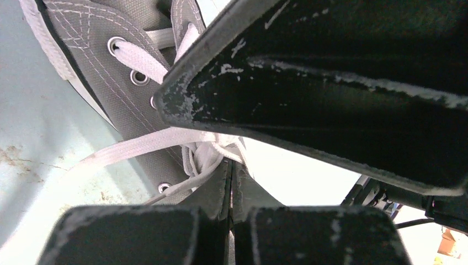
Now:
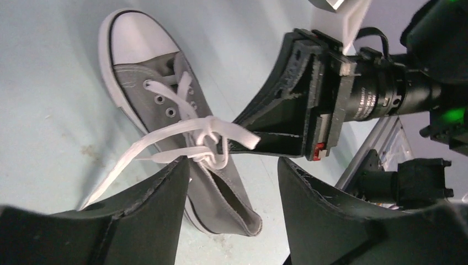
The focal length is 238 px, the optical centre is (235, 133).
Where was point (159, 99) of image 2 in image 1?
[139, 76]
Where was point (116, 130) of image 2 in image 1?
[63, 119]
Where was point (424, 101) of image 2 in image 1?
moved
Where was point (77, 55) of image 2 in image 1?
out of view
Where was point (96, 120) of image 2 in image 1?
[22, 100]
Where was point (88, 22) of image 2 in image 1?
out of view
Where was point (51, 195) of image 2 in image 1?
out of view
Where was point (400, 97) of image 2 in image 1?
moved
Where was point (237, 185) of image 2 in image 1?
hidden
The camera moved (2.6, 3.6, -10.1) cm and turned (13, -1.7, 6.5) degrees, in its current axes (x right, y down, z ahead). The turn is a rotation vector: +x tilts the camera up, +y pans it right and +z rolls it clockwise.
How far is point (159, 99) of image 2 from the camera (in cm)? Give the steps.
Match in image 1: (139, 76)
Lens distortion: small
With the camera's turn undone = (139, 76) rotated by (-13, 1.7, -6.5) degrees = (147, 142)
Shift in y = 142 − 99 = 43 px
Pixels from centre = 142 − 133 = 9 px
Depth = (focal length × move down − pixels from centre × move ahead) ÷ shift = (238 × 3.6 − 9 × (-10.1)) ÷ 43 = (856.8 − (-90.9)) ÷ 43 = 947.7 ÷ 43 = 22.0 cm
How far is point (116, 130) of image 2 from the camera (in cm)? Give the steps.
Match in image 1: (63, 119)
Lens distortion: small
With the camera's turn undone = (63, 119) rotated by (-13, 1.7, -6.5) degrees = (73, 192)
Shift in y = 192 − 130 = 62 px
Pixels from centre = 192 − 133 = 59 px
Depth = (focal length × move down − pixels from centre × move ahead) ÷ shift = (238 × 3.6 − 59 × (-10.1)) ÷ 62 = (856.8 − (-595.9)) ÷ 62 = 1452.7 ÷ 62 = 23.4 cm
